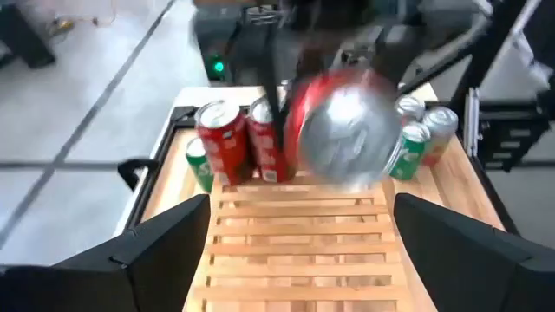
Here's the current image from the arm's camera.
If the green can at (417, 135) drifted to the left in the image, would it gain clearance from the red can at (220, 122)?
1: yes 2: no
2
Which way would a fan aimed from the green can at (417, 135) at the red can at (220, 122) push the air, right or left as seen by the camera?
1: right 2: left
2
Which of the red can at (220, 122) or the green can at (417, 135) could the wrist camera touch with a shorter straight move?
1: the green can 2: the red can
2
If they were exactly equal in size, which would fill less of the frame: the green can at (417, 135) or the red can at (220, 122)?
1: the green can 2: the red can
1
